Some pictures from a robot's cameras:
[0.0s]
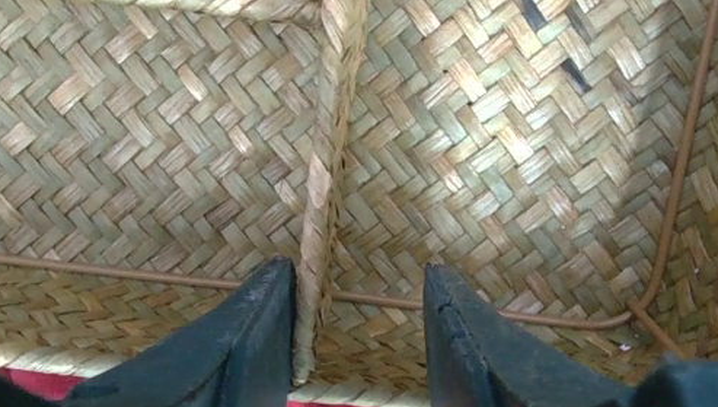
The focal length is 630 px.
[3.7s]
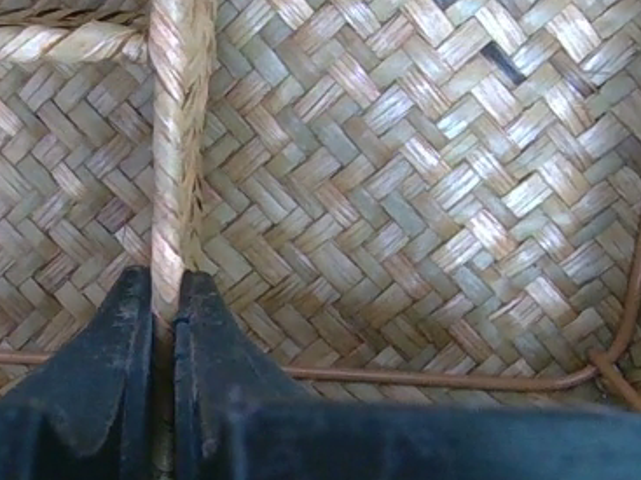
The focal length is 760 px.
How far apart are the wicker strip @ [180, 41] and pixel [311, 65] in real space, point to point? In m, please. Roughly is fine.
Approx. 0.06m.

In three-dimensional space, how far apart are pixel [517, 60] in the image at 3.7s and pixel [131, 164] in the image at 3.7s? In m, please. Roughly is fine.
Approx. 0.09m.

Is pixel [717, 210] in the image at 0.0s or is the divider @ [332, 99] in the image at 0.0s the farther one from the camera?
Pixel [717, 210] in the image at 0.0s.

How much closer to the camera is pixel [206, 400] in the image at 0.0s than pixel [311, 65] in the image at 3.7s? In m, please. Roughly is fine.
0.10m.

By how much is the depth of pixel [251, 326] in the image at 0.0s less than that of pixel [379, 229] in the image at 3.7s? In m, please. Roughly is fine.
0.09m.

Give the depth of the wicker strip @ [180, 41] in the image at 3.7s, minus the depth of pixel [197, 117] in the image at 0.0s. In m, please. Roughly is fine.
-0.07m.

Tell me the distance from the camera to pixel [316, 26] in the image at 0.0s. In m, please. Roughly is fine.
Approx. 0.18m.

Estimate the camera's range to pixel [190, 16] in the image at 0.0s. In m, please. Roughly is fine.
Approx. 0.18m.

